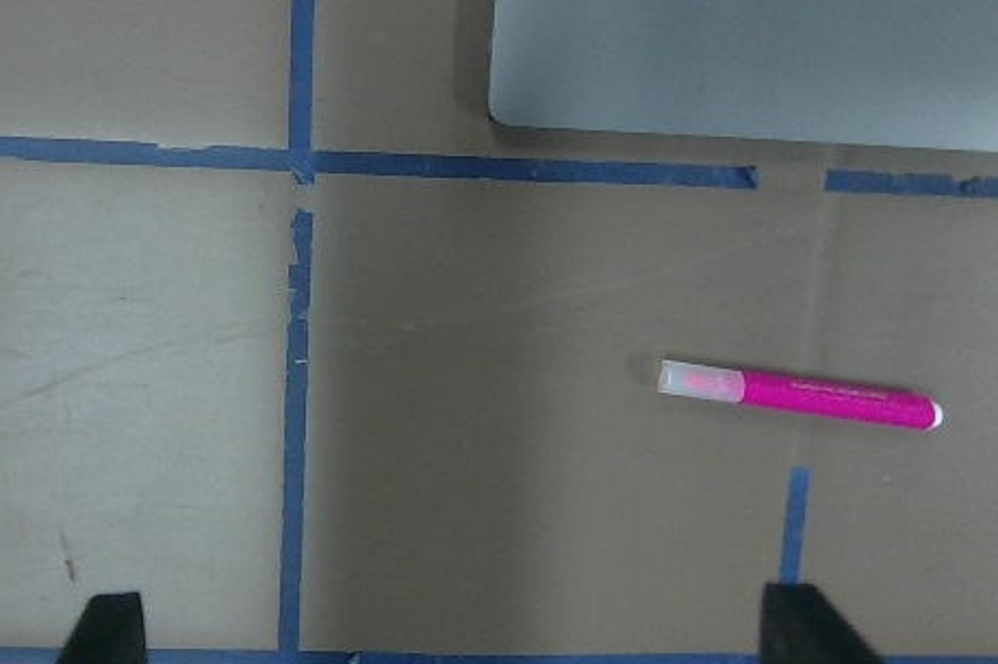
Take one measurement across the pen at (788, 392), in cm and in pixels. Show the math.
True span ≈ 13.7 cm
Opposite edges: (658, 375), (942, 414)
Span in pixels = √((942 − 658)² + (414 − 375)²) = 287 px
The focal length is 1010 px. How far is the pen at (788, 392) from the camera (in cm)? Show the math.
Distance = focal length × true span ÷ span in pixels = 1010 × 13.7 ÷ 287 = 48.2 cm
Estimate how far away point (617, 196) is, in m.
0.45
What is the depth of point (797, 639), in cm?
13.2
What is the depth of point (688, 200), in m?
0.46
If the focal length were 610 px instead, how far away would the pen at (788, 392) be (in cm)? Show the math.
Distance = focal length × true span ÷ span in pixels = 610 × 13.7 ÷ 287 = 29.1 cm
